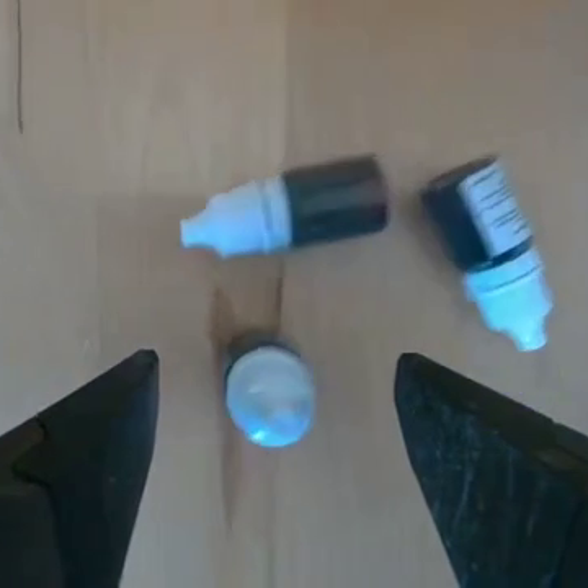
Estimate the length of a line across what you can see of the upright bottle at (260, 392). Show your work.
Actual span ≈ 1.8 cm
Edges: (224, 392), (316, 392)
Span in pixels = 316 − 224 = 92 px
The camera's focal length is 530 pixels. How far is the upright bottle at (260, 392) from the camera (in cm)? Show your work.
Depth = focal length × actual span ÷ span in pixels = 530 × 1.8 ÷ 92 = 10.4 cm
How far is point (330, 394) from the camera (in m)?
0.141
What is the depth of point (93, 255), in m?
0.136
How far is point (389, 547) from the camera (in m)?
0.146
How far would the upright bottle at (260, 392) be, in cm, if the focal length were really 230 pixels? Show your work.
Depth = focal length × actual span ÷ span in pixels = 230 × 1.8 ÷ 92 = 4.5 cm
